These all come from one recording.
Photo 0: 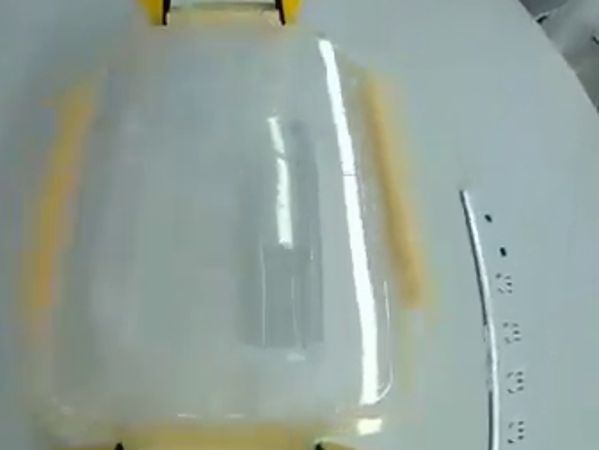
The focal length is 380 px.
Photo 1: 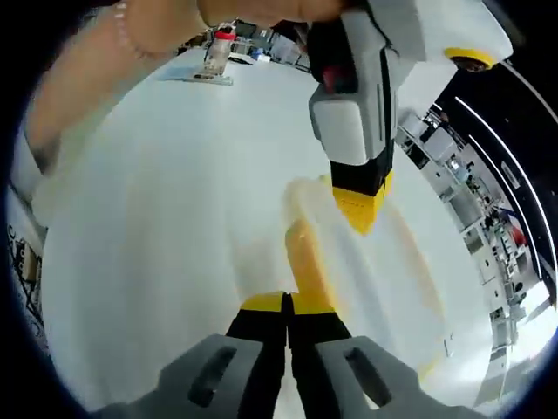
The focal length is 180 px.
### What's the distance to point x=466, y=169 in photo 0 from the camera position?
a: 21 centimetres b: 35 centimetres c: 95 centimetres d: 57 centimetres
b: 35 centimetres

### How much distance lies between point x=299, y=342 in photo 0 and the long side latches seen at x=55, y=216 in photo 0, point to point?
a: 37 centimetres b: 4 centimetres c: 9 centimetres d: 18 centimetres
d: 18 centimetres

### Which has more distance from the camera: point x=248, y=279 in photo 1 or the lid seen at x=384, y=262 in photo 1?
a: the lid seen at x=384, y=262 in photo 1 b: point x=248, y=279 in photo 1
a: the lid seen at x=384, y=262 in photo 1

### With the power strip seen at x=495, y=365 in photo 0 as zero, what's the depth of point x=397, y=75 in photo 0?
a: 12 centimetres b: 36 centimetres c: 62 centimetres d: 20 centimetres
a: 12 centimetres

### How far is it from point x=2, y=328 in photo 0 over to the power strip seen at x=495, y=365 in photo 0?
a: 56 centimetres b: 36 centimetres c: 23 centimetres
b: 36 centimetres

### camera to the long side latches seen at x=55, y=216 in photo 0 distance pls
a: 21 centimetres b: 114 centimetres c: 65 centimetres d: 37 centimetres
a: 21 centimetres

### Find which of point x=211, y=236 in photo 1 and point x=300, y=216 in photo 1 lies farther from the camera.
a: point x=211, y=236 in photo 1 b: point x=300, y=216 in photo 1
b: point x=300, y=216 in photo 1

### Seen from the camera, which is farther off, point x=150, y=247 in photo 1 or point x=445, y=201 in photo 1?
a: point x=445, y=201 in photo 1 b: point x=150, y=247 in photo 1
a: point x=445, y=201 in photo 1

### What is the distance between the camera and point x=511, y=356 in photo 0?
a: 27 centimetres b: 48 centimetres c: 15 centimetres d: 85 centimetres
a: 27 centimetres

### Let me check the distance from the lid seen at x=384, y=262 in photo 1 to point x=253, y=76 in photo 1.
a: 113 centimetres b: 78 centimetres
b: 78 centimetres

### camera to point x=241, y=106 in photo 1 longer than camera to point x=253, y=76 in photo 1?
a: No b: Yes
a: No

